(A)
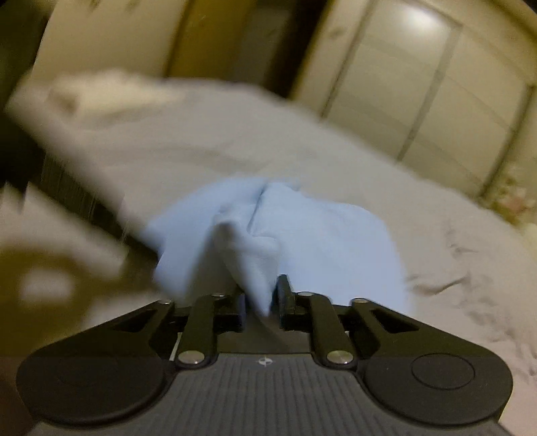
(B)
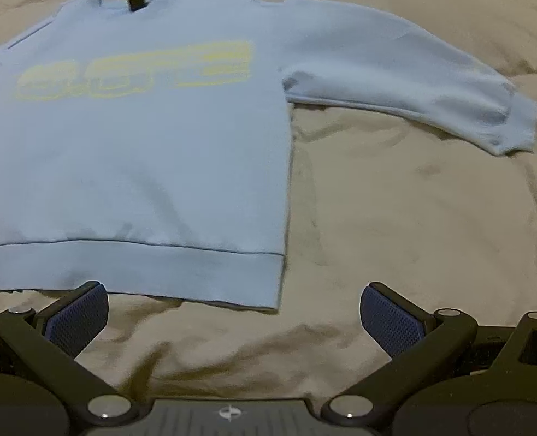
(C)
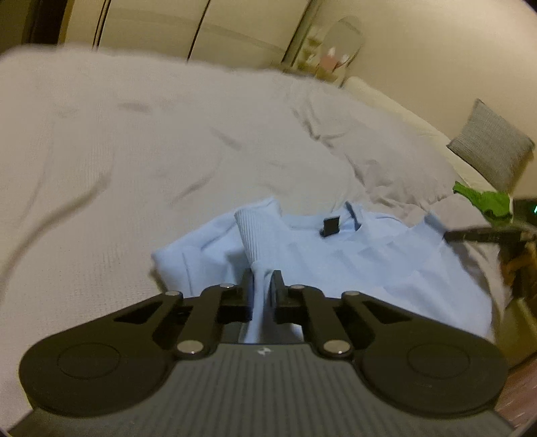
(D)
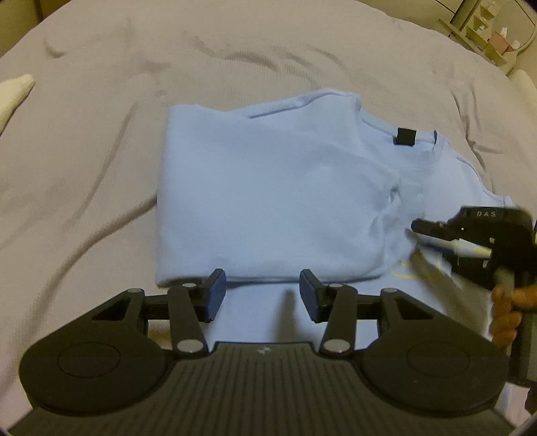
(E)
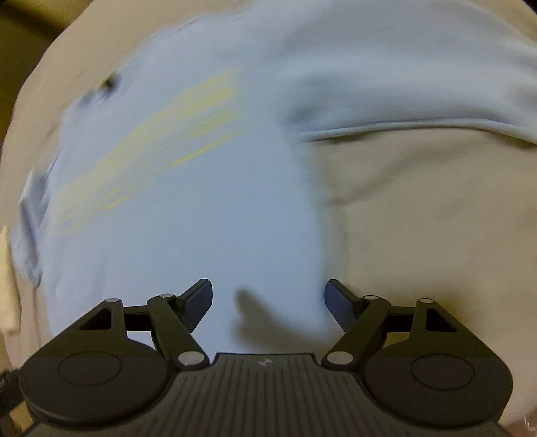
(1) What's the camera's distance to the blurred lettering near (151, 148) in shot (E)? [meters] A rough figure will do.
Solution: 0.21
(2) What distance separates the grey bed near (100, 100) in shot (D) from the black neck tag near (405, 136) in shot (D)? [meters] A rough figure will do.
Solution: 0.42
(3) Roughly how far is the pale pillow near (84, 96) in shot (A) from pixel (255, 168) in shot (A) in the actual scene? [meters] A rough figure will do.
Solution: 0.39
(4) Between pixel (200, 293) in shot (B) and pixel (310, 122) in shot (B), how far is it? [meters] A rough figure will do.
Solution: 0.24
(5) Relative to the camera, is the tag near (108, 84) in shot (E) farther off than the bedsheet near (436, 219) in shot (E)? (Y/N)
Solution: Y
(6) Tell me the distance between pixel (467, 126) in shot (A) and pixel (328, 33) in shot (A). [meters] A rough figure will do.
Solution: 1.26
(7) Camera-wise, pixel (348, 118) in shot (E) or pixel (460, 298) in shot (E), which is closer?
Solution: pixel (460, 298) in shot (E)
